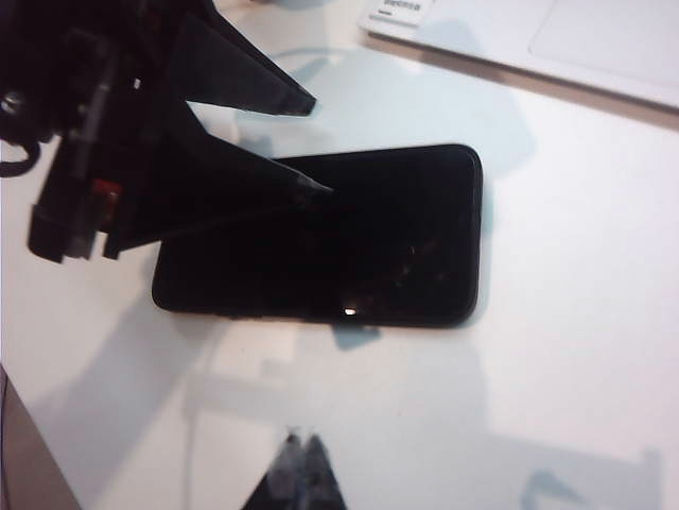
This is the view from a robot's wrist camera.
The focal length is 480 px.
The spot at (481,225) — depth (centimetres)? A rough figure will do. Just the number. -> 20
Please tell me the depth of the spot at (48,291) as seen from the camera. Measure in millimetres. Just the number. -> 294
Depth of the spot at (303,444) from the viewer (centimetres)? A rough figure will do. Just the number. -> 20
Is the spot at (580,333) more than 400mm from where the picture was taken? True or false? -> false
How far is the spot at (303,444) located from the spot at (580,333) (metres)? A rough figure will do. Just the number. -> 0.12
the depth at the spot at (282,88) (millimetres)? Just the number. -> 227
